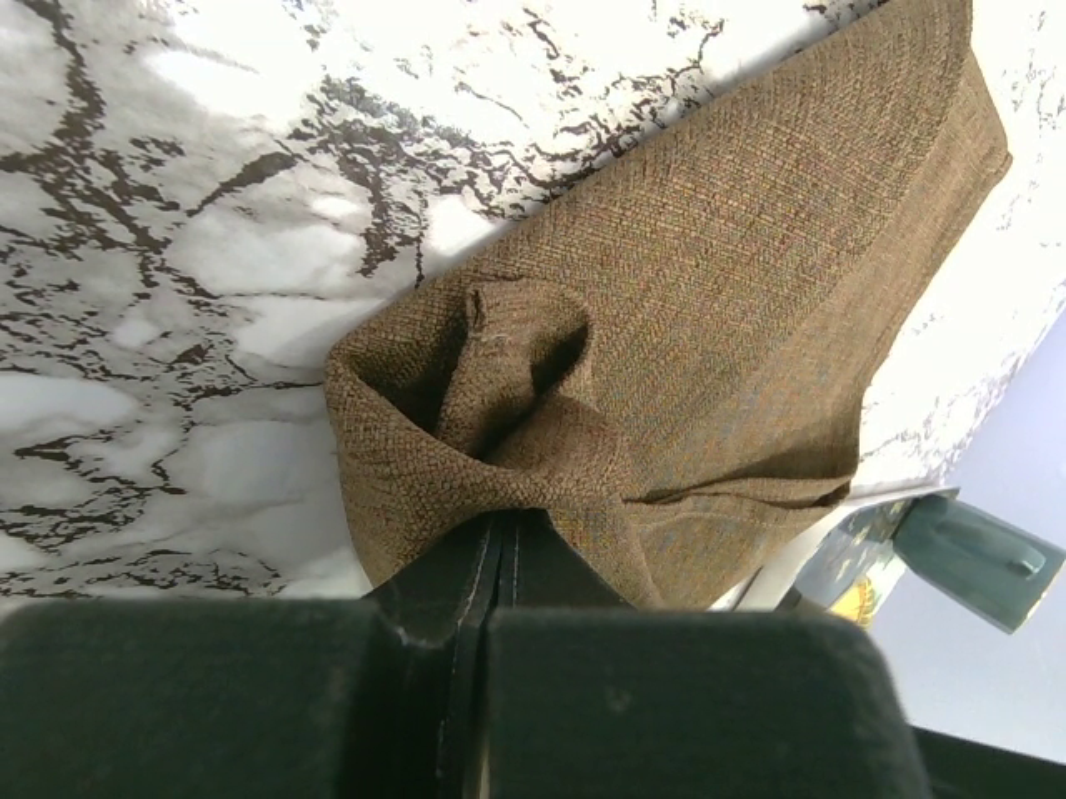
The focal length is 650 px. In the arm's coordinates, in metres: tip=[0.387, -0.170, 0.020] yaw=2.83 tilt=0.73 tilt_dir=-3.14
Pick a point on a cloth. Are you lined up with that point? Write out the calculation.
Cloth: at (645, 367)
Going straight down, the gripper lands at: (490, 472)
Offset right in the image ≈ 0.039 m
Offset up in the image ≈ 0.018 m
Image right, in the arm's axes = (cos(yaw), sin(yaw)) = (cos(2.83), sin(2.83)) = (-0.952, 0.307)
Image up, in the arm's axes = (-sin(yaw), cos(yaw)) = (-0.307, -0.952)
Move = offset right · image right + offset up · image up = 0.039 · (-0.952, 0.307) + 0.018 · (-0.307, -0.952) = (-0.043, -0.005) m
Goal = tip + move = (0.387, -0.170) + (-0.043, -0.005) = (0.344, -0.175) m
Length of the move = √((-0.043)² + (-0.005)²) = 0.043 m
Lined up (within 0.02 m)? 0.043 ≥ 0.02, so no
